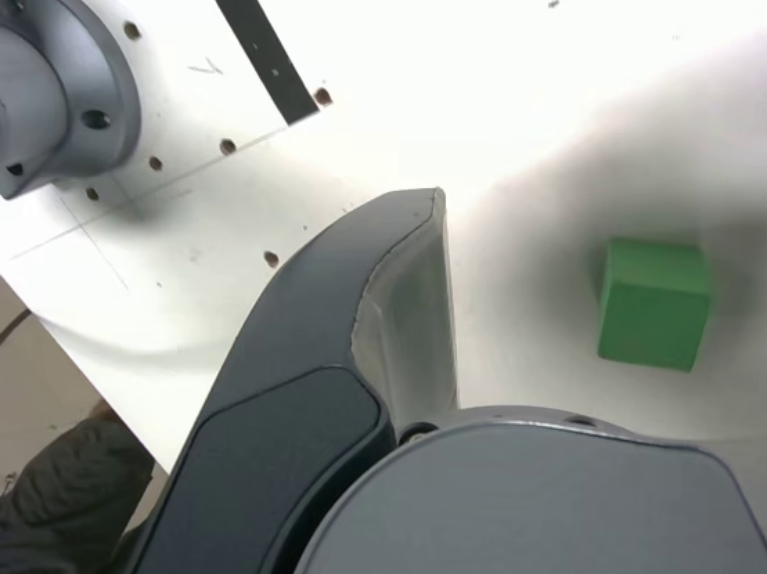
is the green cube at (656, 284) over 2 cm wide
Yes.
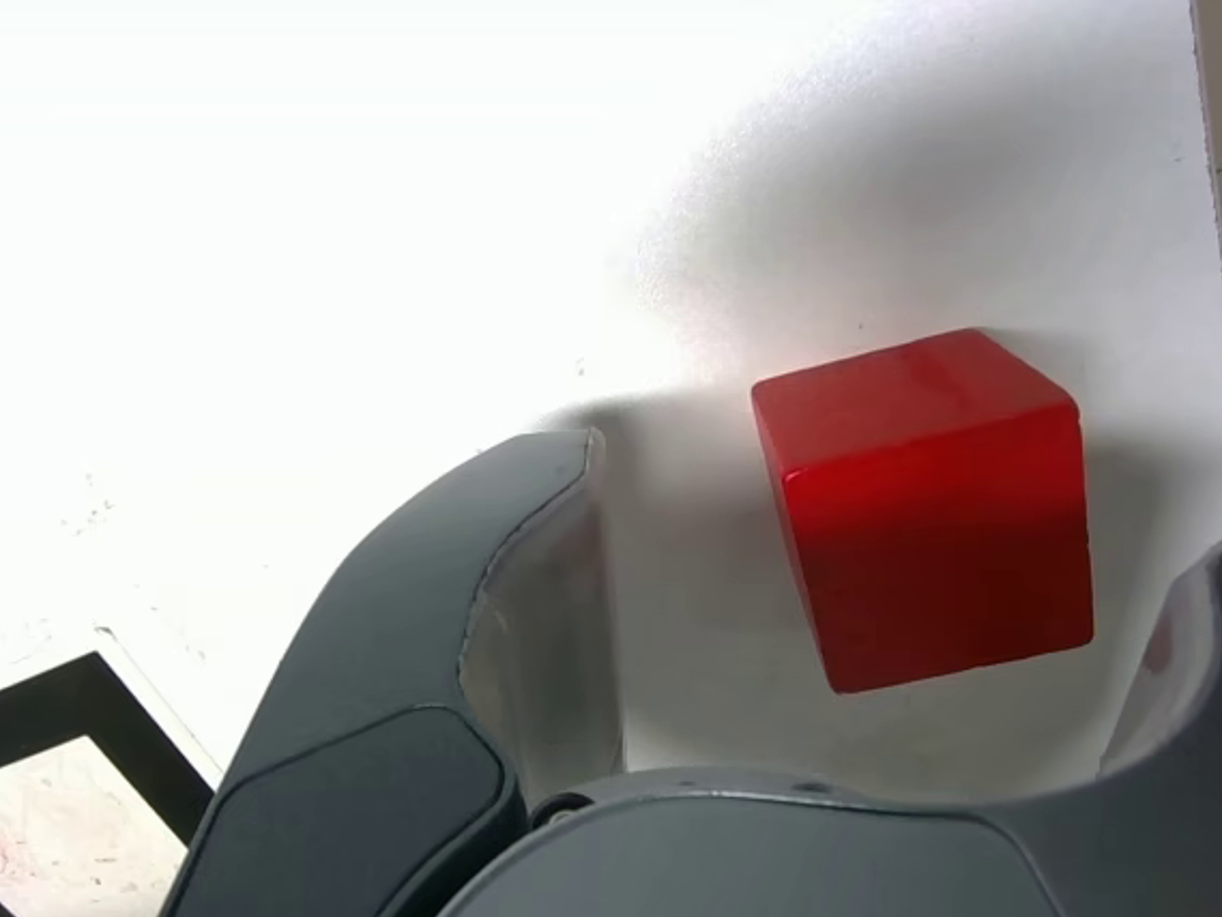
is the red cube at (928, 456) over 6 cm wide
No.
